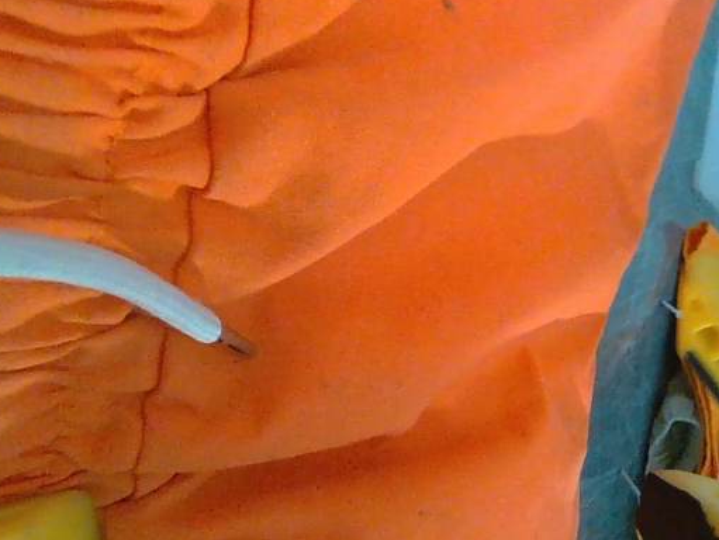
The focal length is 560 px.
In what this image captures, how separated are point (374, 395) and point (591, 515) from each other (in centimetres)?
27.5

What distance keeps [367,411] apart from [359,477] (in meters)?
0.016

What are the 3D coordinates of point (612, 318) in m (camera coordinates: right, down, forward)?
(0.148, 0.029, 0.323)

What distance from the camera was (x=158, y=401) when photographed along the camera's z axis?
0.103 m

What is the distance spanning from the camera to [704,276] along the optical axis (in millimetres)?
204

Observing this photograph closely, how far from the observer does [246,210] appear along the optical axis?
0.355 feet

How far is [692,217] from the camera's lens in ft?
1.429

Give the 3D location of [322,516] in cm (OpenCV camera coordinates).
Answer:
(-0.8, 5.4, 11.7)

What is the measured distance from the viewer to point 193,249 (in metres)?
0.103

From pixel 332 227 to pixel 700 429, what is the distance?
381 mm

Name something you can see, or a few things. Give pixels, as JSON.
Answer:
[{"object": "white drawstring", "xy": [66, 270]}]

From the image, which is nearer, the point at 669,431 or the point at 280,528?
the point at 280,528

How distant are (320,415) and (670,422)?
36.4cm

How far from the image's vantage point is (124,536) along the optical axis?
99 millimetres

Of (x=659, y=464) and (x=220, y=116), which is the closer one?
(x=220, y=116)

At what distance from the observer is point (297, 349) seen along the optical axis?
117 millimetres

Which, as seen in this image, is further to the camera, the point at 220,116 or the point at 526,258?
the point at 526,258

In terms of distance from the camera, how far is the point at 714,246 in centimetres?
42.4
